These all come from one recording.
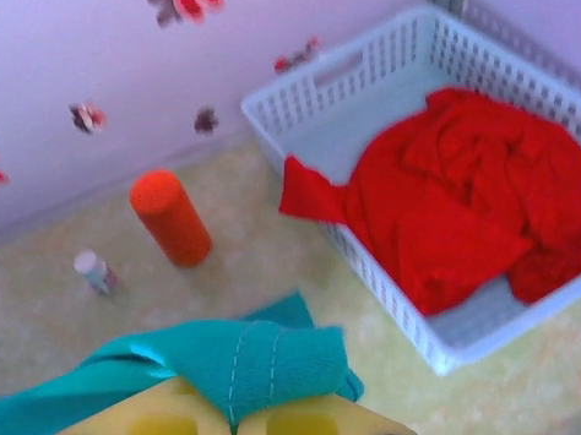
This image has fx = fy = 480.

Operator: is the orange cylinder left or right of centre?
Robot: Left
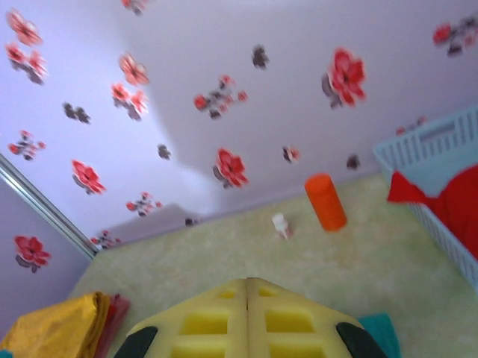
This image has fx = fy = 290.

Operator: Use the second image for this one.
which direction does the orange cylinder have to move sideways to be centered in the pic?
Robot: Left
